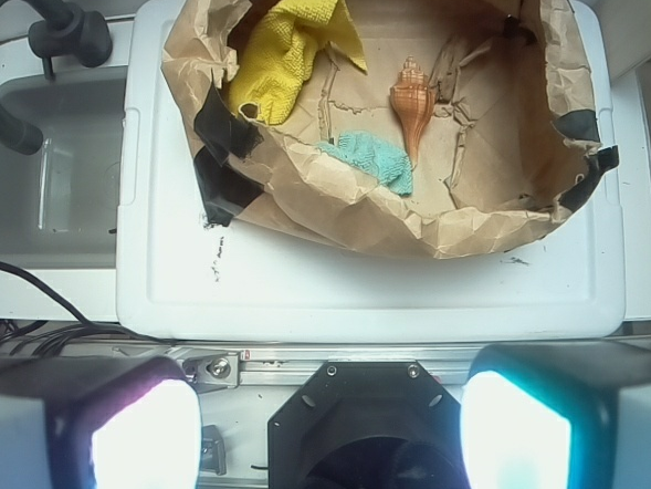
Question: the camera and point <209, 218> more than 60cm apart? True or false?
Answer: false

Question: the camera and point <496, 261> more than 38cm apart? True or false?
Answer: false

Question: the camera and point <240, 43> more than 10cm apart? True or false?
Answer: true

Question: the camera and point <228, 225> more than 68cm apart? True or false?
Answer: false

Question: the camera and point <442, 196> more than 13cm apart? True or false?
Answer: true

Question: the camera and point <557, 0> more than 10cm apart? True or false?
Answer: true

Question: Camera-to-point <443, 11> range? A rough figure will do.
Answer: approximately 30cm

